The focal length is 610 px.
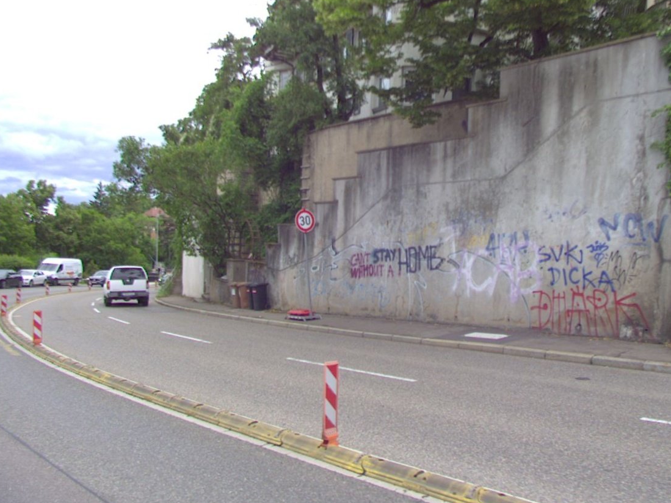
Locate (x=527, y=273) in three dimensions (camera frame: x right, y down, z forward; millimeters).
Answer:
(3962, 447, 12261)

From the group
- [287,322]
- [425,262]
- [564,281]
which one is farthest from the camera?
[287,322]

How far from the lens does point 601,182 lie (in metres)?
10.9

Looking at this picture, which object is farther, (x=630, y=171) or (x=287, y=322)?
(x=287, y=322)

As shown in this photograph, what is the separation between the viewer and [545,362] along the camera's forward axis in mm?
9917

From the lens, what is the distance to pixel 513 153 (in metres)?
12.6

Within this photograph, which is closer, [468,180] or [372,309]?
[468,180]

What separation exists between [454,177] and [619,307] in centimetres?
481

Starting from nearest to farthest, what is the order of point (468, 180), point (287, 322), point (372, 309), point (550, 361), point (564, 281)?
1. point (550, 361)
2. point (564, 281)
3. point (468, 180)
4. point (372, 309)
5. point (287, 322)

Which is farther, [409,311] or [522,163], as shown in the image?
[409,311]

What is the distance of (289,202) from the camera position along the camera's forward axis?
24568 millimetres

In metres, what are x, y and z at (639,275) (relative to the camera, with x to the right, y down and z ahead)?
(5.36, 0.42, 10.37)

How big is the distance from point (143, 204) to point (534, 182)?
17.8m

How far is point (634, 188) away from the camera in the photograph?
10.5 meters

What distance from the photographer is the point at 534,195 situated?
1215 centimetres

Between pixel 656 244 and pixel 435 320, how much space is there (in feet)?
18.0

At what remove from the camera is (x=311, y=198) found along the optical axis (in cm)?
2216

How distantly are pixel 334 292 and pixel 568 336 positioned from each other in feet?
25.0

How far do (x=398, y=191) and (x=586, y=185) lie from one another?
5.28 m

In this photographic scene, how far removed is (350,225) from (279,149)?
9.34m

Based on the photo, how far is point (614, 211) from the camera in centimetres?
1073

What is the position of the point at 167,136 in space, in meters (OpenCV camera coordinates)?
(-12.56, -8.45, 47.00)

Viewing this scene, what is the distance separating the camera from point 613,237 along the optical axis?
10749mm
